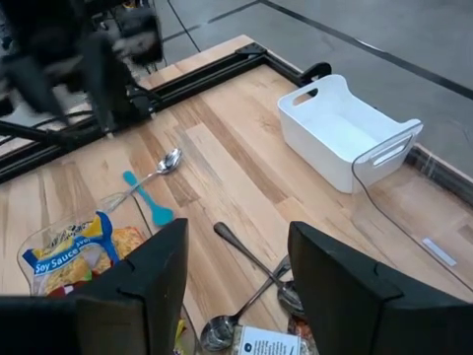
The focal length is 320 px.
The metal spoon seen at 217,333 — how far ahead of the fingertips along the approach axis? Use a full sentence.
The metal spoon seen at 217,333 lies ahead of the gripper tips, along the gripper axis, by 20.2 cm.

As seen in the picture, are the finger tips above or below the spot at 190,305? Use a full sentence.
In the picture, the finger tips are above the spot at 190,305.

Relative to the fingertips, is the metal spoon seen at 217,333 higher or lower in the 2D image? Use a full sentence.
In the 2D image, the metal spoon seen at 217,333 appears lower than the fingertips.

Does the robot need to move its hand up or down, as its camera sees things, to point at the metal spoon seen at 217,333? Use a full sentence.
For the fingers to point right at the metal spoon seen at 217,333, the wrist-cam view says move down.

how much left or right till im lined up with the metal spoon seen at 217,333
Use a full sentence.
The arm's lateral step to align the jaws with the metal spoon seen at 217,333 is 0.3 cm left.

